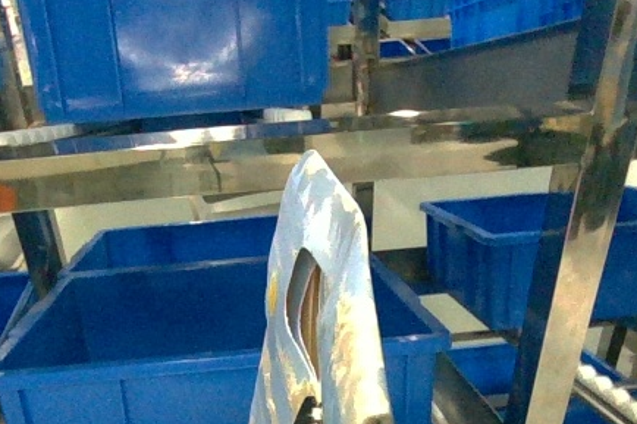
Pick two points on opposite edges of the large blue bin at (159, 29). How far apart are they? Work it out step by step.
Actual size ≈ 31.6 cm
Endpoints: (27, 40), (328, 16)
Size in pixels = √((328 - 27)² + (40 - 16)²) = 302 px
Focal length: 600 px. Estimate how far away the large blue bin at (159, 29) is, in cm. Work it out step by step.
Depth = focal length · actual size / size in pixels = 600 · 31.6 / 302 = 62.8 cm
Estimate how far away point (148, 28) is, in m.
0.619
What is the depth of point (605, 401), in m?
0.771
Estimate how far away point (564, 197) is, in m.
0.438
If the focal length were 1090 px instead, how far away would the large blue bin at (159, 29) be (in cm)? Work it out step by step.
Depth = focal length · actual size / size in pixels = 1090 · 31.6 / 302 = 114.1 cm
